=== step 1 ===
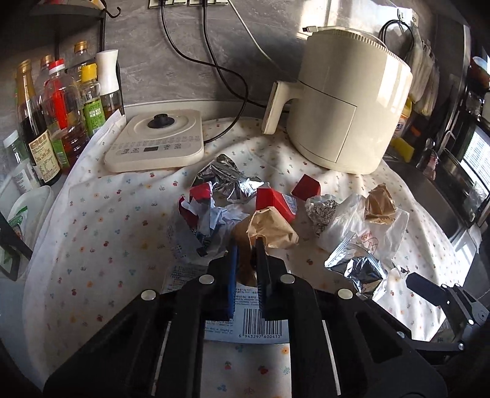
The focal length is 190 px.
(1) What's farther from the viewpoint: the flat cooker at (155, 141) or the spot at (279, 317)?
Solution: flat cooker at (155, 141)
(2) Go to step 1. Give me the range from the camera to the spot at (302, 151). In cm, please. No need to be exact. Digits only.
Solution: 33
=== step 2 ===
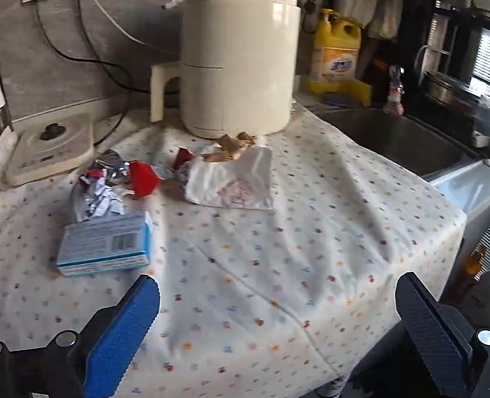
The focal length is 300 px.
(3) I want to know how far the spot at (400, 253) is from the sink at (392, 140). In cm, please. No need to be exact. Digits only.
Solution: 53
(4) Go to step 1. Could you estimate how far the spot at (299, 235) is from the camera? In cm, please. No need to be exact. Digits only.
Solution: 21
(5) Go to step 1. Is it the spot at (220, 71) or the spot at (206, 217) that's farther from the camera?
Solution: spot at (220, 71)
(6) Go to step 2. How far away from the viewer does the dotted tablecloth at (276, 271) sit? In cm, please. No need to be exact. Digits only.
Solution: 30
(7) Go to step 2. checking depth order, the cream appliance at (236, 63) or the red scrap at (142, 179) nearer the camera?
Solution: red scrap
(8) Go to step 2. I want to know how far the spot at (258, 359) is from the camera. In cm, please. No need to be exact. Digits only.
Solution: 24
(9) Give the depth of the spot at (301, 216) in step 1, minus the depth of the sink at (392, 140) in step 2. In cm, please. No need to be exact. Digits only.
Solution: -50
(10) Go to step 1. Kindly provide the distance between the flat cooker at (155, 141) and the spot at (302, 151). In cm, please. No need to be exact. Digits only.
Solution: 26
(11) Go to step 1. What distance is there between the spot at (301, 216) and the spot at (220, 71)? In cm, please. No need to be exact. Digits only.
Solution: 37
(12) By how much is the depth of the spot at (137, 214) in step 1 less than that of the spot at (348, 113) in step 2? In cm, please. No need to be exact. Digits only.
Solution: 51
